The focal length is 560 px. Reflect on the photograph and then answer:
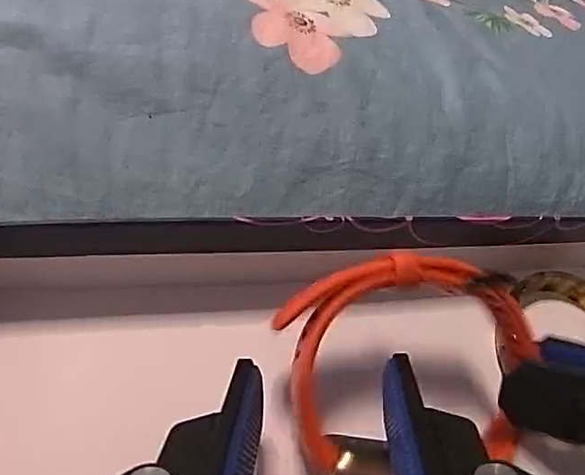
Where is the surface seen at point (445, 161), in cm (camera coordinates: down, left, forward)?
(-5.1, -10.2, 36.1)

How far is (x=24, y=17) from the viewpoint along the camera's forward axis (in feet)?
0.96

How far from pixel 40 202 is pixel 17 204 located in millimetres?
13

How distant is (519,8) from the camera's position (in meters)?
0.56

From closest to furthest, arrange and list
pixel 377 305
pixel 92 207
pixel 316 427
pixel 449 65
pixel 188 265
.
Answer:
pixel 316 427, pixel 188 265, pixel 377 305, pixel 92 207, pixel 449 65

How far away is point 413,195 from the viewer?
35.6 centimetres

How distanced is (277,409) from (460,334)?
6.8 centimetres

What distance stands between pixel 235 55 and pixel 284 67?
0.03 meters

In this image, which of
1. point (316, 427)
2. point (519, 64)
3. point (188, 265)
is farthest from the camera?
point (519, 64)

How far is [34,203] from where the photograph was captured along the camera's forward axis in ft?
0.89

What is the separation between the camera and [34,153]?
27.6 centimetres

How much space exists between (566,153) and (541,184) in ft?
0.12

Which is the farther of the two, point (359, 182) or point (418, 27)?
point (418, 27)

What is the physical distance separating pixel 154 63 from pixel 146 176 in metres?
0.07

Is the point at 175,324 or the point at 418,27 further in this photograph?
the point at 418,27

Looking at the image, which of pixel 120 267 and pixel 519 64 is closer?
pixel 120 267

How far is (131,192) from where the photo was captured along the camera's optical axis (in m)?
0.30

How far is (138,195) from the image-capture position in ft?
0.98

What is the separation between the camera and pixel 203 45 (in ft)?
1.06

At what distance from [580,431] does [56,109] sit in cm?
28.7

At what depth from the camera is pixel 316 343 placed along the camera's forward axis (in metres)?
0.14

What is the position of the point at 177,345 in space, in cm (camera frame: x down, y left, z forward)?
(3.0, 3.3, 15.4)

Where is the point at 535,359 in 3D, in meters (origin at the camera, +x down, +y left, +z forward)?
(0.031, -0.061, 0.130)
